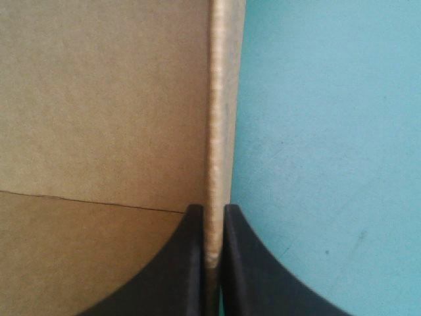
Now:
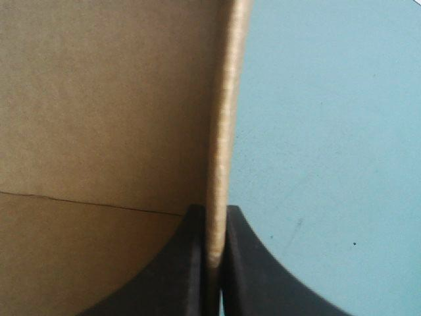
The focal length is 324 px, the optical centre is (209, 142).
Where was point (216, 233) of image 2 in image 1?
moved
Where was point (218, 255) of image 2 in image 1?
moved
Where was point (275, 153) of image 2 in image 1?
[327, 157]
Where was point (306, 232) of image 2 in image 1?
[370, 246]
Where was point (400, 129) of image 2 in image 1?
out of view
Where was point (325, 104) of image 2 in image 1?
[389, 98]
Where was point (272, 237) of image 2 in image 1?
[327, 251]
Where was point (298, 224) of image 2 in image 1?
[360, 238]
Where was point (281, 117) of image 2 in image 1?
[333, 118]
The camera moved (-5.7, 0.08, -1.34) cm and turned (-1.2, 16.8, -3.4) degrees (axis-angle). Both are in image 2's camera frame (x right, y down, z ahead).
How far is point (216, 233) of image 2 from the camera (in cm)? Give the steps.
Same point in image 1: it moved, so can't triangulate
Estimated depth ≈ 9.7 cm
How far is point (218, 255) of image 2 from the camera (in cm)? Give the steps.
Same point in image 1: it moved, so can't triangulate
Estimated depth ≈ 9.8 cm
